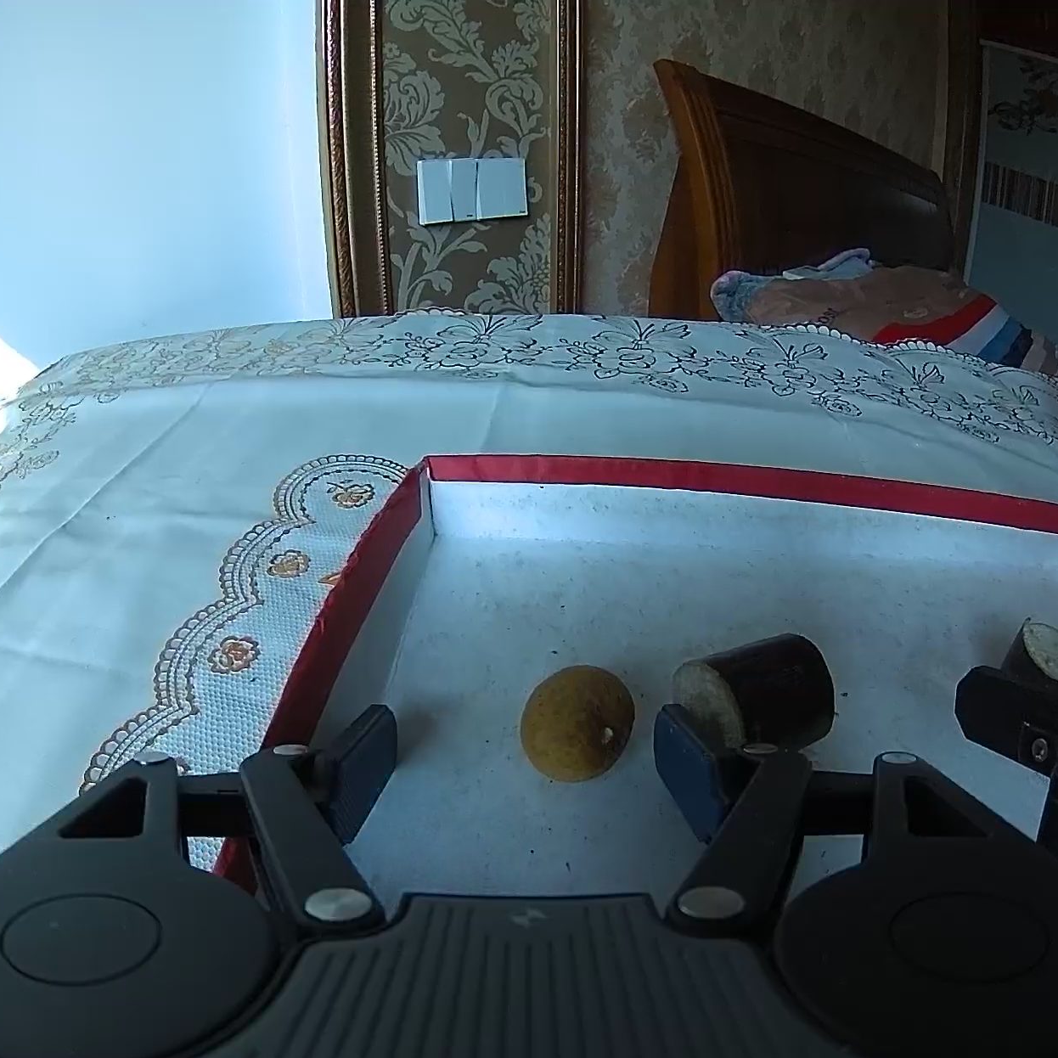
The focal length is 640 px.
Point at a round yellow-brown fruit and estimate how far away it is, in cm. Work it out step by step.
Pixel: (576, 723)
Endpoints: (562, 782), (591, 666)
Apparent size = sqrt((591 - 562)^2 + (782 - 666)^2) = 120 px
Real size: about 3.0 cm
Depth = focal length * real size / apparent size = 640 * 3.0 / 120 = 16.0 cm
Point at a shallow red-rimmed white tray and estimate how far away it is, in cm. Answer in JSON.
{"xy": [703, 484], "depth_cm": 23.1}
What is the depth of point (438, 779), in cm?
16.1
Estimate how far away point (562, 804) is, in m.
0.155
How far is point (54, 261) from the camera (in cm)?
52.2
